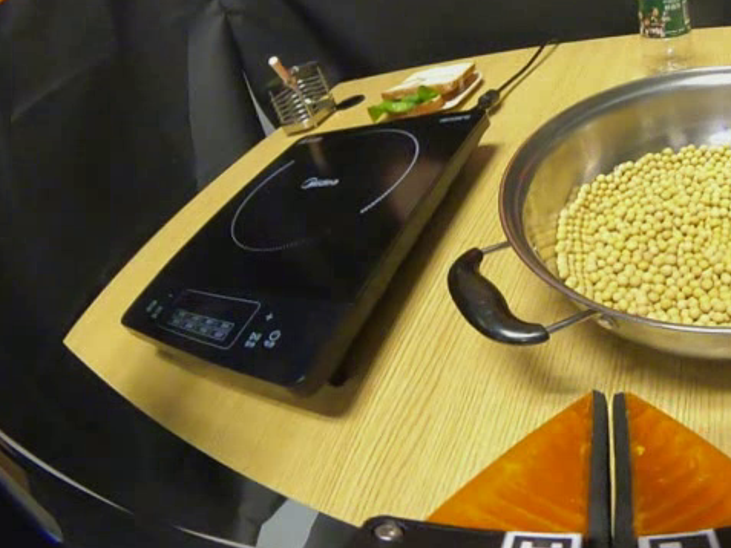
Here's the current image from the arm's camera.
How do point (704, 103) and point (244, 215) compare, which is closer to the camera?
Point (704, 103)
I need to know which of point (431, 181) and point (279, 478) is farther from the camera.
Point (431, 181)
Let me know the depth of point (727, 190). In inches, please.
9.7 in
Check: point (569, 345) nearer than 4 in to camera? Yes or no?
No
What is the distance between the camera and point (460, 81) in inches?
22.8 in
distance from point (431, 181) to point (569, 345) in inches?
7.0 in
